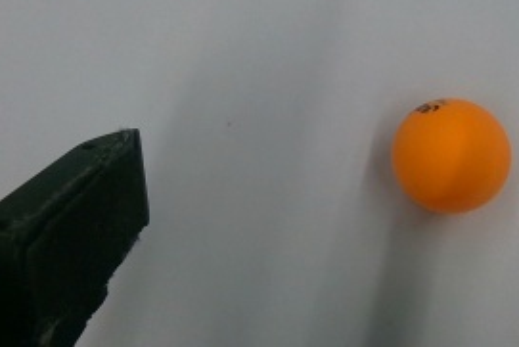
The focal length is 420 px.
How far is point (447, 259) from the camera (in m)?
0.160
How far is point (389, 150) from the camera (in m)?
0.176
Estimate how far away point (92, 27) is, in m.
0.225
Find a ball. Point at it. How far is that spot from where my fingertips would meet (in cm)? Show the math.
Where the fingertips would meet: at (347, 144), depth ~ 11.4 cm
Ball: at (452, 154), depth ~ 13.4 cm
Forward = object depth - fingertip depth = 13.4 - 11.4 = 2.0 cm
Right of the fingertips ~ 3.6 cm
Down from the fingertips ~ 0.5 cm
Total distance = sqrt(forward**2 + right**2 + down**2) = sqrt(2.0**2 + 3.6**2 + 0.5**2) = 4.1 cm
